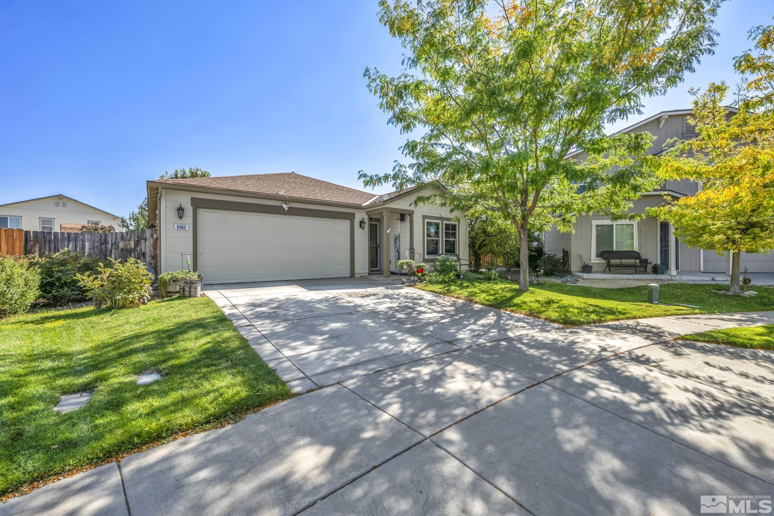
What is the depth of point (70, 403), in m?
2.658
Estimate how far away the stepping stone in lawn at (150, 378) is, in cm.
313.7
